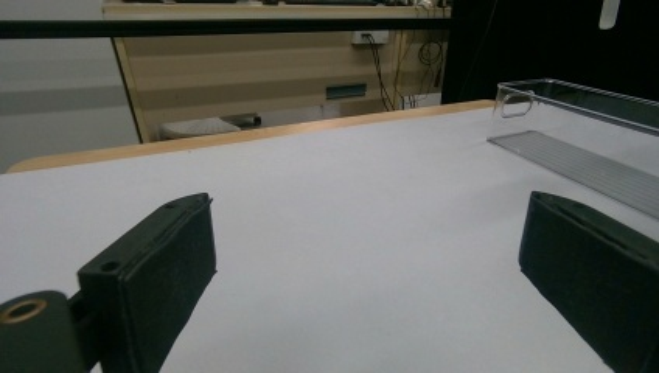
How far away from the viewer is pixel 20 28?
810 millimetres

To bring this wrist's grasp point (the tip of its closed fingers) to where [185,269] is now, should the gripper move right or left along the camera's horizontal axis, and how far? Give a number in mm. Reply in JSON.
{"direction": "left", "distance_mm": 42}

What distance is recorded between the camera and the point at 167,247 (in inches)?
2.73

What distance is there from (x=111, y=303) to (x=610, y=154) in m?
0.401

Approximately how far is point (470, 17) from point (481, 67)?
19.7 centimetres

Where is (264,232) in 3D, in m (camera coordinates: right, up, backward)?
(-0.052, -0.036, -0.267)

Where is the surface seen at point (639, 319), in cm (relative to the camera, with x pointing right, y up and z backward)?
(5.9, -2.5, -6.4)

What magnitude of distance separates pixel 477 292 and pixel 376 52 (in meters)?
1.505

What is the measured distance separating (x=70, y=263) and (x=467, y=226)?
0.297 m

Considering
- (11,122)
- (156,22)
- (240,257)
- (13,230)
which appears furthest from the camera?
(11,122)

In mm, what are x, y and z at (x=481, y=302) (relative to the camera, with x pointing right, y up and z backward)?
(93, -72, -208)

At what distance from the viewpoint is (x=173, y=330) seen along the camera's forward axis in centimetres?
7.2

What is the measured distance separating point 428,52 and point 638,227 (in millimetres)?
1554

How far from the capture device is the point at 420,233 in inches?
10.52

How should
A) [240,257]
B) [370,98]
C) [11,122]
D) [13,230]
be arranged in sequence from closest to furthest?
[240,257] < [13,230] < [11,122] < [370,98]

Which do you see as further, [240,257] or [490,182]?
[490,182]

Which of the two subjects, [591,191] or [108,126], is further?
[108,126]

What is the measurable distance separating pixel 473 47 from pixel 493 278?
1379 mm

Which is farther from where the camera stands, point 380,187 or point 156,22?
point 156,22

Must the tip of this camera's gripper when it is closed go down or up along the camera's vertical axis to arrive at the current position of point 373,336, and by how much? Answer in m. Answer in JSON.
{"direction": "down", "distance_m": 0.075}

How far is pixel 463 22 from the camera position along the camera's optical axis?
4.378 ft

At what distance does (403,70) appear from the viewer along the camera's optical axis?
5.390 feet

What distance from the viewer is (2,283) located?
0.214 m

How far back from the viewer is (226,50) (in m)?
1.295

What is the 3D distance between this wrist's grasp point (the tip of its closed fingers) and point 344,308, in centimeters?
11.1

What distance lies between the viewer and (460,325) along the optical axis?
0.192 meters

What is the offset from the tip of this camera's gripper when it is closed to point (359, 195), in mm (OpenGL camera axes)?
(18, -1, -205)
